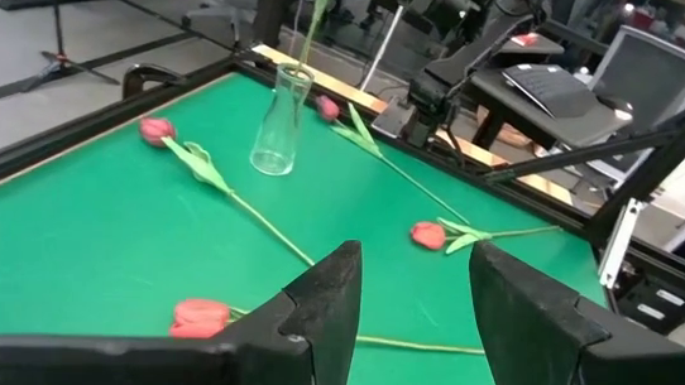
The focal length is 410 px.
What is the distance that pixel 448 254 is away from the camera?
55.2 centimetres

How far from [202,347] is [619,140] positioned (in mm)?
732

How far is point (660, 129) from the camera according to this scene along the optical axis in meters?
0.58

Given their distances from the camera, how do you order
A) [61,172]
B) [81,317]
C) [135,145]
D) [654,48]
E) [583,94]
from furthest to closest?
[654,48]
[583,94]
[135,145]
[61,172]
[81,317]

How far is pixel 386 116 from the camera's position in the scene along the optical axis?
0.78 meters

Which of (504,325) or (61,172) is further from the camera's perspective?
(61,172)

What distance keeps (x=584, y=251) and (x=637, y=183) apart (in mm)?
140

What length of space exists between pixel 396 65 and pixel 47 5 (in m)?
2.33

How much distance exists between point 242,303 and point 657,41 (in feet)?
6.76

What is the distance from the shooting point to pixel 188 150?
0.54m

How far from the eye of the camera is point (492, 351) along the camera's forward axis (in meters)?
0.08

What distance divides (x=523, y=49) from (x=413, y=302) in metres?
0.93

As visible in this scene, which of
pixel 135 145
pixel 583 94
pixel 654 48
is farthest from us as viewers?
pixel 654 48

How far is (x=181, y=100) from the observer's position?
0.63m

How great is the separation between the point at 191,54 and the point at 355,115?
223.5 cm

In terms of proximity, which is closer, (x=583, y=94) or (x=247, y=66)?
(x=247, y=66)

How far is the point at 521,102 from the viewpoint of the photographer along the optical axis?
0.98 metres

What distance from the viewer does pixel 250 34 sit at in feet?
9.92

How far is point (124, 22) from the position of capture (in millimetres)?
2646

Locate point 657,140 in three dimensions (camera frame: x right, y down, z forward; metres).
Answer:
(0.475, -0.078, 0.581)

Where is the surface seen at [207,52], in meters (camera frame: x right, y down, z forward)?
(-0.865, -0.906, 2.688)

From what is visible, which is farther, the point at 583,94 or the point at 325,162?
the point at 583,94

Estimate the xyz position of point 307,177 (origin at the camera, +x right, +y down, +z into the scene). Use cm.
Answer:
(-4.8, -2.2, 58.9)
